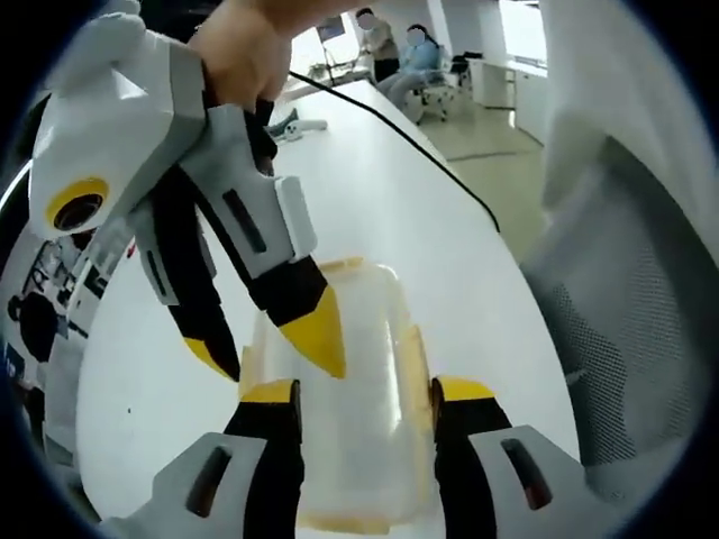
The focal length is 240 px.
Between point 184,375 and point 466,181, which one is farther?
point 466,181

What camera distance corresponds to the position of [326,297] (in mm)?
100

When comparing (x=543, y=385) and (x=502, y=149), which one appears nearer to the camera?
(x=543, y=385)

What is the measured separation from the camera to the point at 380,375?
7.34 inches

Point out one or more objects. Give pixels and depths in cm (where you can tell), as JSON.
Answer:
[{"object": "black cable", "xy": [442, 166]}, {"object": "white table", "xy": [427, 212], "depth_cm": 29.2}, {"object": "grey mesh chair", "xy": [640, 303]}, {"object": "clear plastic container", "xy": [365, 338]}]

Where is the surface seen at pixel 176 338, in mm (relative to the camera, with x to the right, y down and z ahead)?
(-281, 101, 262)

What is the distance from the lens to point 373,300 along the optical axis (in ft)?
0.765

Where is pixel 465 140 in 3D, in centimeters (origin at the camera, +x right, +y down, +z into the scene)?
(102.9, -133.1, 203.5)

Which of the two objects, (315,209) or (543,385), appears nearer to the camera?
(543,385)

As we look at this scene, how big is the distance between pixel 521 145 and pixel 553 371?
104.21 inches

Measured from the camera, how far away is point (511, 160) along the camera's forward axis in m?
1.716

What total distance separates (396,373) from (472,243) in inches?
6.38

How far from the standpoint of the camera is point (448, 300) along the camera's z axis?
21.4cm

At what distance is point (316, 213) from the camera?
0.344m

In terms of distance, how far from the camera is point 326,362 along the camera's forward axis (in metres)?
0.105

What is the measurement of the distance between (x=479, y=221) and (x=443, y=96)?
4.080 meters

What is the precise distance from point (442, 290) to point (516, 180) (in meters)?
1.902

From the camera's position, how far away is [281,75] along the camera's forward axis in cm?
9.1
